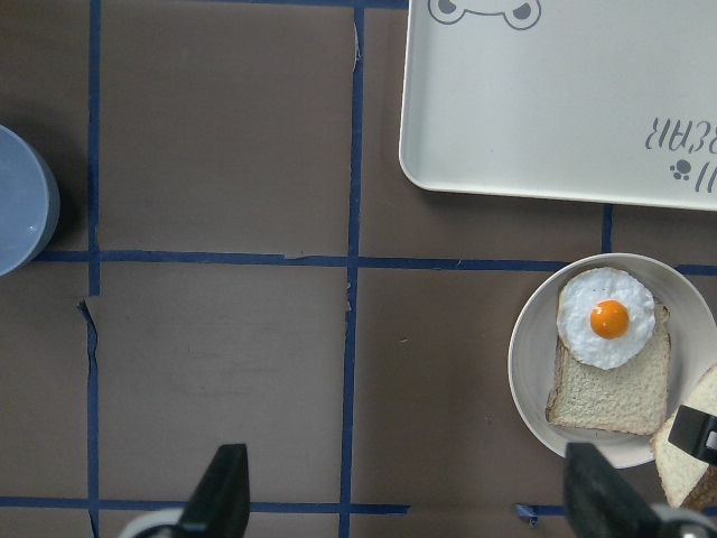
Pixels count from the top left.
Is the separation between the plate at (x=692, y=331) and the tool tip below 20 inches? yep
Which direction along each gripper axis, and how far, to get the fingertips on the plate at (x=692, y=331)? right 11.4 inches / down 1.3 inches / forward 12.5 inches
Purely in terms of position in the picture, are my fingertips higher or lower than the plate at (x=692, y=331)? lower
